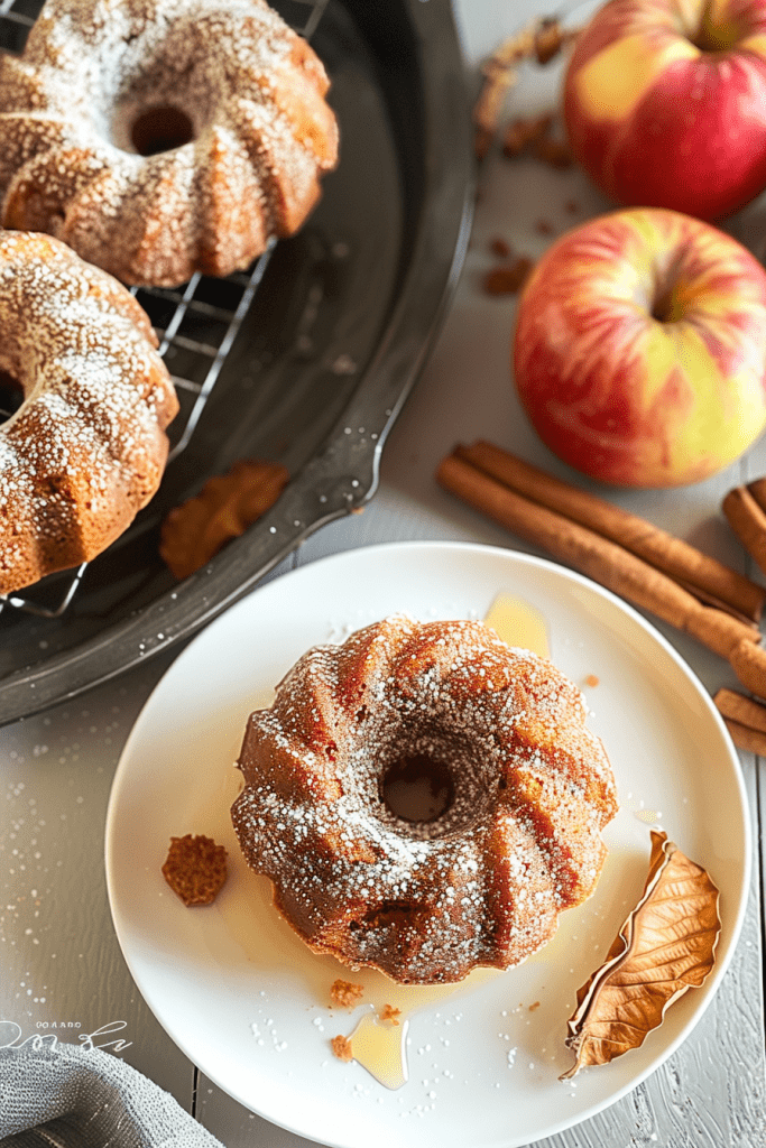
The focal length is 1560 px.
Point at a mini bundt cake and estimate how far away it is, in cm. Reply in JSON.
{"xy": [467, 816], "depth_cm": 43.8}
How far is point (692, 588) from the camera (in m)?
0.51
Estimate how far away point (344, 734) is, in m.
0.43
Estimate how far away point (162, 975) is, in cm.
43.9
